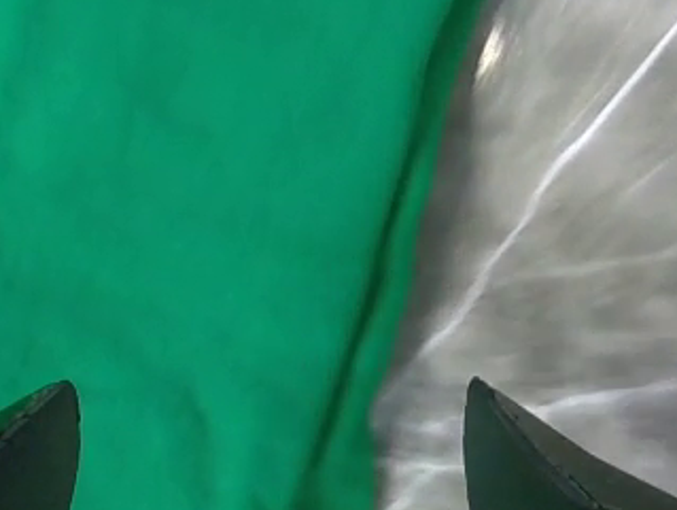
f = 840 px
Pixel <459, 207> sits 19.5 centimeters from the camera.
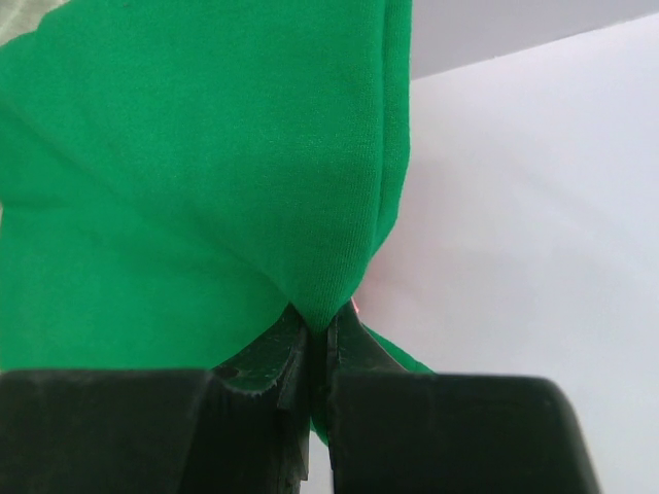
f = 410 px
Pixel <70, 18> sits 15.6 centimeters from the camera.
